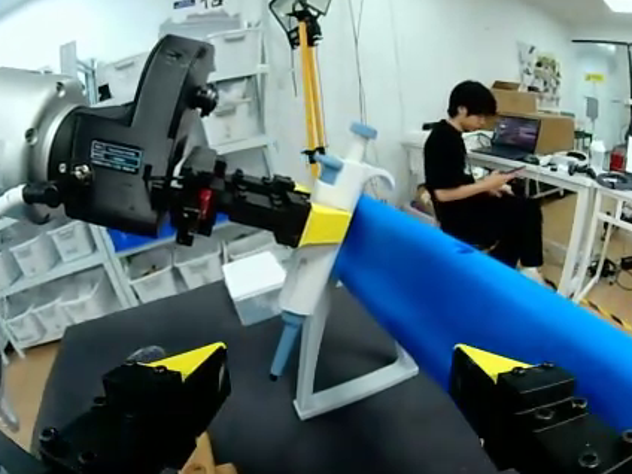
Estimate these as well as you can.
What's the camera's distance to pixel (413, 336), in centimeters? Leave out the unit.
15

Depth difference? pixel (564, 114) vs. pixel (392, 39). (Unit: centimeters) Leave out the unit.
117

Let me know the depth of pixel (328, 176). (Unit: centimeters) Leave out the unit.
20

What depth does the camera see pixel (122, 90) at, in centimeters? Leave out the unit.
140

